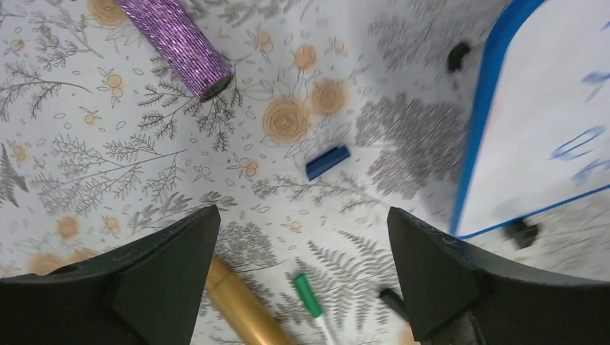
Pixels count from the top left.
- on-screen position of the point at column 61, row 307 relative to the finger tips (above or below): below
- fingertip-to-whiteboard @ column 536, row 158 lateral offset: 12.8 cm to the right
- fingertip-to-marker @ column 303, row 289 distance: 15.2 cm
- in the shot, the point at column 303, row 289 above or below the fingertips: below
